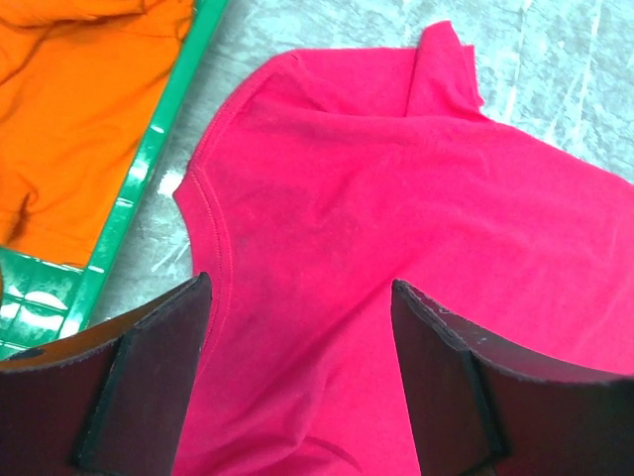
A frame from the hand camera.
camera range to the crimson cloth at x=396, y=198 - 33.9 cm
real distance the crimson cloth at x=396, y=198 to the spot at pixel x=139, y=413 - 28.3 cm
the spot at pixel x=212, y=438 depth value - 28.8 cm
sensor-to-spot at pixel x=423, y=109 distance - 34.6 cm
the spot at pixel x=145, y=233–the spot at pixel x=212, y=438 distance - 16.0 cm
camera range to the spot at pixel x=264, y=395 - 30.2 cm
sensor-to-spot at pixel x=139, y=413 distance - 9.1 cm
